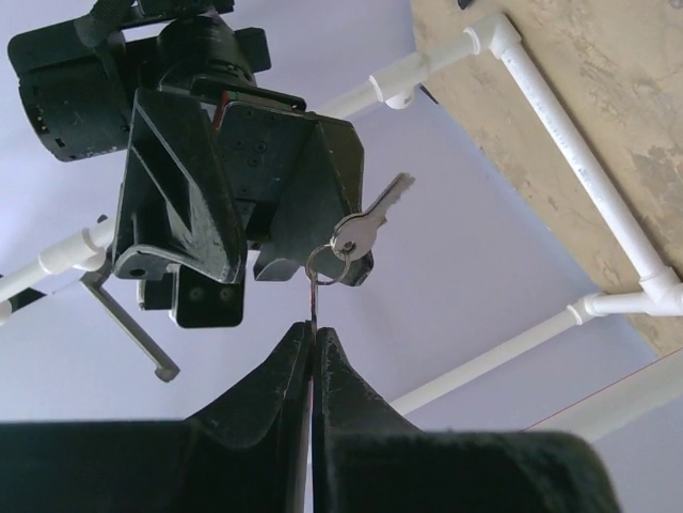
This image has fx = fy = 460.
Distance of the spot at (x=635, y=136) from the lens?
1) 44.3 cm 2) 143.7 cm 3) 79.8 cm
1)
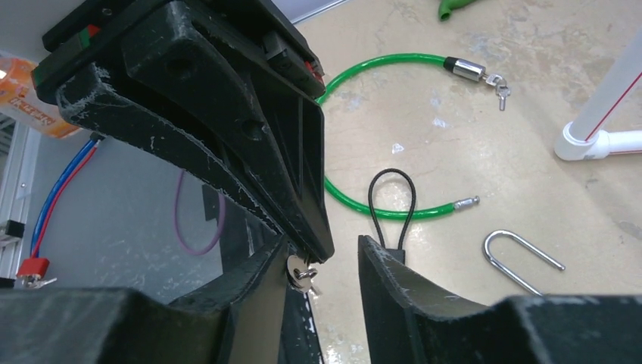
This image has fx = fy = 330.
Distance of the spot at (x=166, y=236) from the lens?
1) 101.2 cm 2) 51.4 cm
2)
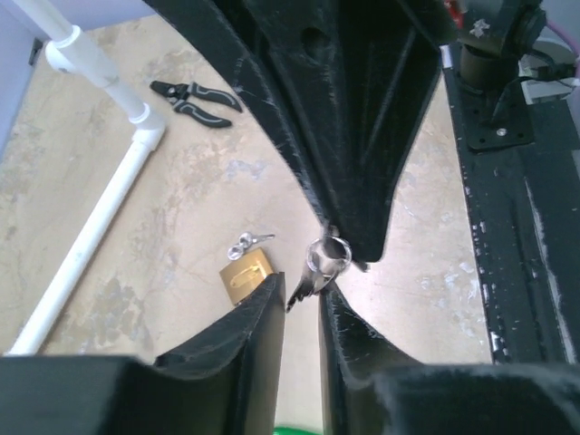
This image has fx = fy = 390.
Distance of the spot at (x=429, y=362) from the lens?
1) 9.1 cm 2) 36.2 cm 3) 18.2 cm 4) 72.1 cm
2)
